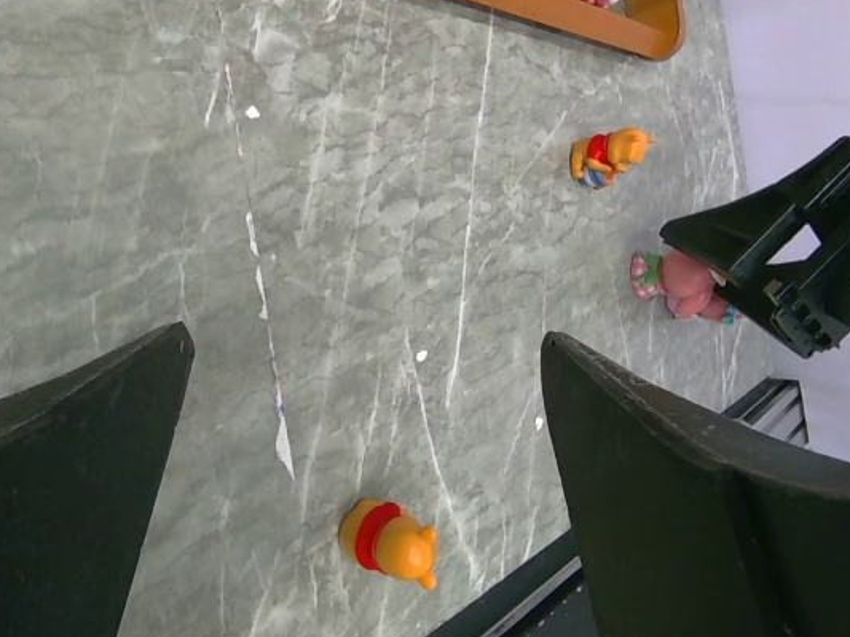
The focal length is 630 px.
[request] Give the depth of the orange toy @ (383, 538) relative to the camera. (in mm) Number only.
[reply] 251
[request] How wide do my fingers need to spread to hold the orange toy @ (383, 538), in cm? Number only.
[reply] 2.5
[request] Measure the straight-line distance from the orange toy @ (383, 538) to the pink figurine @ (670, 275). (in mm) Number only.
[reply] 303
